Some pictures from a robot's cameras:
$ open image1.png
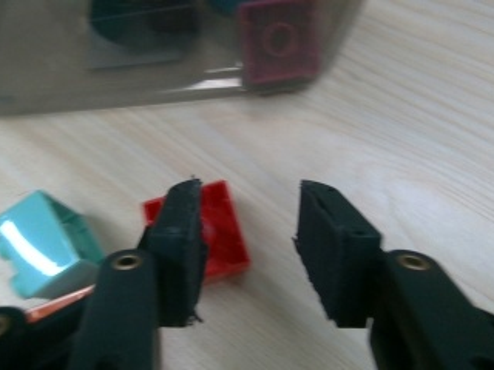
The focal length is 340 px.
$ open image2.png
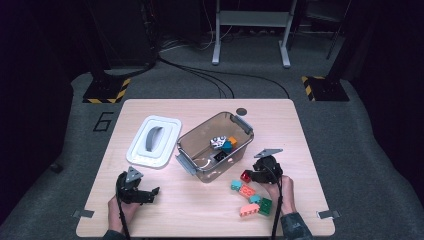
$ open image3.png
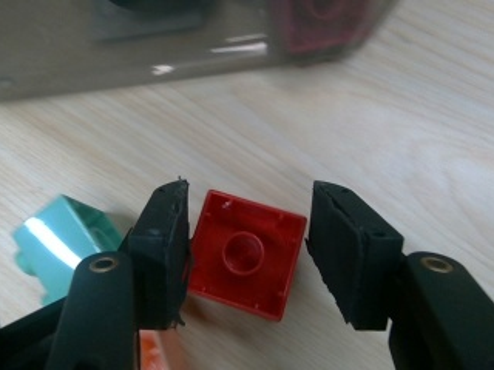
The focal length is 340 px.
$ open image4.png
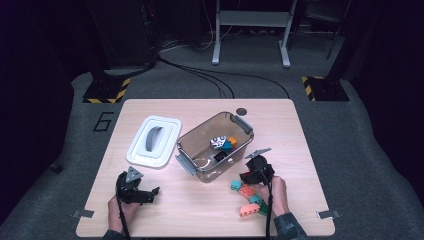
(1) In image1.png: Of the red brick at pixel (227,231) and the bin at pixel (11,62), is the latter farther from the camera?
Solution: Yes
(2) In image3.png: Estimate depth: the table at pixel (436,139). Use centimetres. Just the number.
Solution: 13.6
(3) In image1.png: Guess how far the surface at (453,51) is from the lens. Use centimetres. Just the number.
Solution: 17.3
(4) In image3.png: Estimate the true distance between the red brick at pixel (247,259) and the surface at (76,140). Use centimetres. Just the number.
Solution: 9.0
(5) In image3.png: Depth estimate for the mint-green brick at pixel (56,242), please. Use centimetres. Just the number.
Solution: 9.2
